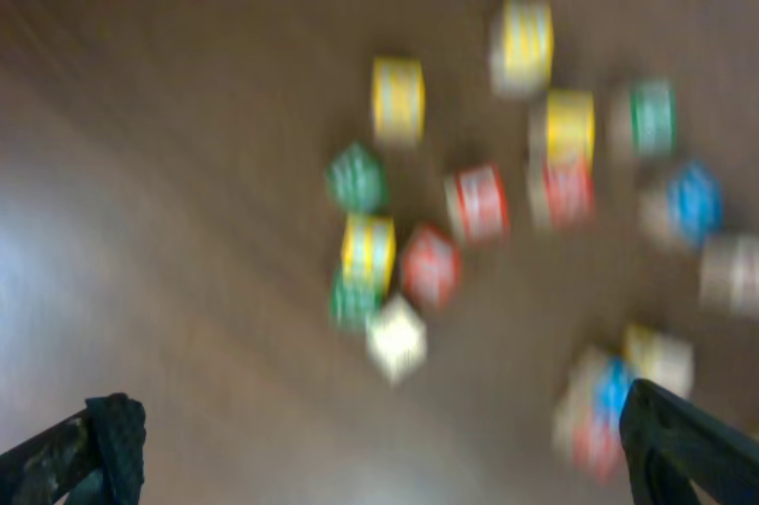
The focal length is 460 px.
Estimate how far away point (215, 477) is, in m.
0.331
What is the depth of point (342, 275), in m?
0.296
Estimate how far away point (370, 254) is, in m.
0.296
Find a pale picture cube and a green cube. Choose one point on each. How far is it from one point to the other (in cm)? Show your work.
Pale picture cube: at (739, 263), depth ≈ 31.0 cm
Green cube: at (357, 182), depth ≈ 29.4 cm
Offset in the image plane ≈ 26.6 cm
Depth offset = 31.0 - 29.4 = 1.6 cm
Straight-line distance = √(offset in the image plane² + depth offset²) = √(26.6² + 1.6²) = 26.6 cm
